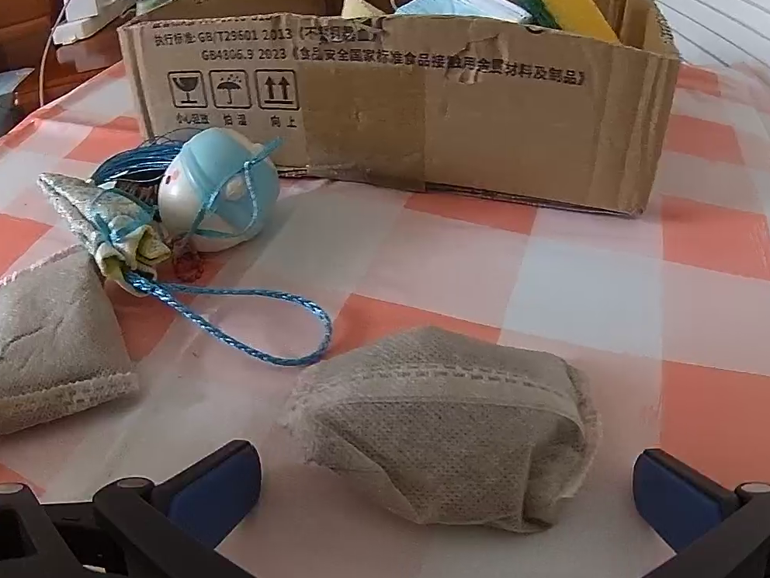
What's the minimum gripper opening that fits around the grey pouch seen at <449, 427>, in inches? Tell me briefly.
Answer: The grey pouch seen at <449, 427> has a width of 2.0in.
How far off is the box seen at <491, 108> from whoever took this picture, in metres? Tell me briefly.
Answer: The distance from the camera to the box seen at <491, 108> is 0.219m.
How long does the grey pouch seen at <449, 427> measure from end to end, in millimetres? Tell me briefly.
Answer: The actual length of the grey pouch seen at <449, 427> is close to 77mm.
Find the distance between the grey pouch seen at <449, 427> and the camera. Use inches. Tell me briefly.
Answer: The grey pouch seen at <449, 427> sits 5.4in from the camera.
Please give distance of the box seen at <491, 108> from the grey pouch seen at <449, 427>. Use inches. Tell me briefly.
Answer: distance from the box seen at <491, 108> to the grey pouch seen at <449, 427> is roughly 5.4in
